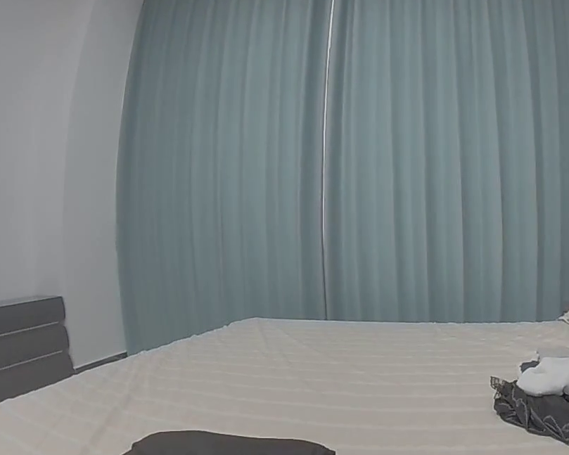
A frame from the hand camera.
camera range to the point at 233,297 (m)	2.365
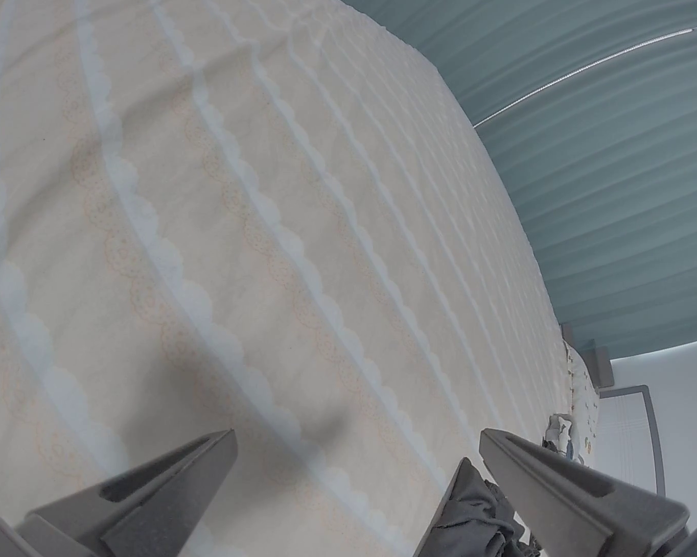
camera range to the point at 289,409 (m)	0.141
